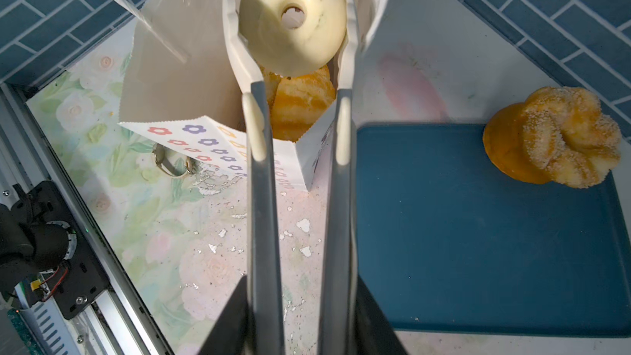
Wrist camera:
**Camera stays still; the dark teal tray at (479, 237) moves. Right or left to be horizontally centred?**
left

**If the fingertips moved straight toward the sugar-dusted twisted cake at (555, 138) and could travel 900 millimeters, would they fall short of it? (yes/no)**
No

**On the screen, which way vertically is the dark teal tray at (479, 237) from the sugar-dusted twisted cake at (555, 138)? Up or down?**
down

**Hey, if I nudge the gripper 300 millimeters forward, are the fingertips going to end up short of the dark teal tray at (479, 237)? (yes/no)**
No

